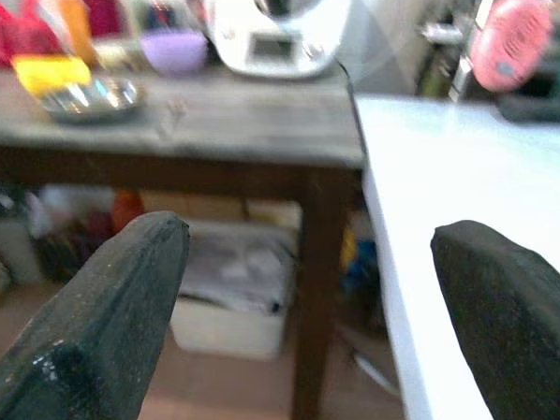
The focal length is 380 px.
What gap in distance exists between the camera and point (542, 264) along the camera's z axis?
0.074m

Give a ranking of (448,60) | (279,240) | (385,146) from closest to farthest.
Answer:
(385,146)
(448,60)
(279,240)

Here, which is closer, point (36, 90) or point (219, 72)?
point (36, 90)

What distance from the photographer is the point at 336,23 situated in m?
0.796

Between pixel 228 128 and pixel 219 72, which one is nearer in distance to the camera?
pixel 228 128

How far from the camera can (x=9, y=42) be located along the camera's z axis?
82.8 centimetres

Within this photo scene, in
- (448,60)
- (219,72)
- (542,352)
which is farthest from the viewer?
(219,72)

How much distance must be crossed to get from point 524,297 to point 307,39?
2.706 feet

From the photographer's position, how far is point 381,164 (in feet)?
1.452

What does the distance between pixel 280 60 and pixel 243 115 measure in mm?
273

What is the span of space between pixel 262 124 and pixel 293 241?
1.787 feet

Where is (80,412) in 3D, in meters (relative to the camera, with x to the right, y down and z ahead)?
(-0.031, 0.031, 0.058)

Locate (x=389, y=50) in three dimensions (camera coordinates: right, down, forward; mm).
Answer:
(301, -441, 1039)

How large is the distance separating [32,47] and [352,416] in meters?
1.131

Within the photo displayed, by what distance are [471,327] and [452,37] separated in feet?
2.786

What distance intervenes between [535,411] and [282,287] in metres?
0.859

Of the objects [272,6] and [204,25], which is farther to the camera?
[204,25]

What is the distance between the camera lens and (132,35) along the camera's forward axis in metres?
1.039

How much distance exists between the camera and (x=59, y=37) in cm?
92.3

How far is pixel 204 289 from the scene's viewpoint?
0.902m

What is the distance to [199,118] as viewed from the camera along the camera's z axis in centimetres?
57.2

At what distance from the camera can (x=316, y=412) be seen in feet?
2.663

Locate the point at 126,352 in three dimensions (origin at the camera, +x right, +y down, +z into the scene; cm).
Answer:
(-2.7, 2.5, 6.6)
